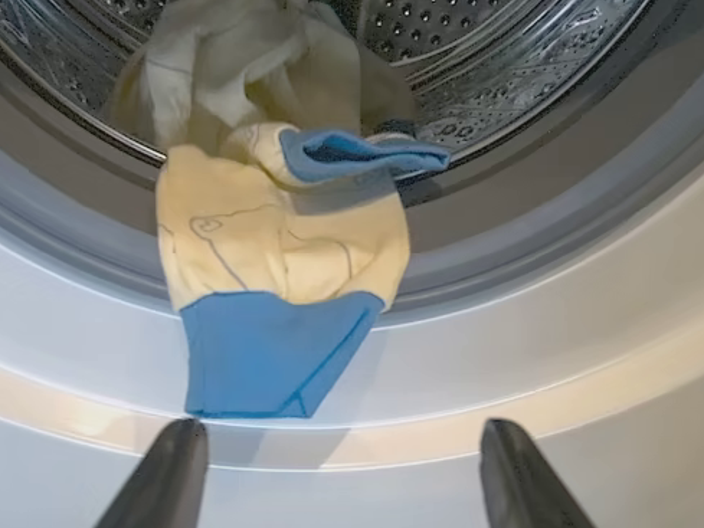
Looking at this photo, what's the depth of the surface at (431, 389)?
A. 0.607 metres
B. 2.154 metres
C. 1.144 metres
D. 0.322 metres
D
Looking at this photo, what's the depth of the surface at (42, 157)?
A. 0.172 metres
B. 0.075 metres
C. 0.113 metres
D. 0.262 metres
D
Looking at this photo, what's the depth of the surface at (418, 30)?
A. 0.286 metres
B. 0.075 metres
C. 0.147 metres
D. 0.557 metres
D
Looking at this photo, what's the depth of the surface at (667, 230)?
A. 0.273 metres
B. 0.176 metres
A
Looking at this photo, what's the depth of the surface at (529, 176)?
A. 0.285 metres
B. 0.433 metres
C. 0.187 metres
D. 0.659 metres
A
Looking at this photo, what's the depth of the surface at (280, 28)?
A. 0.066 metres
B. 0.119 metres
C. 0.386 metres
D. 0.214 metres
C
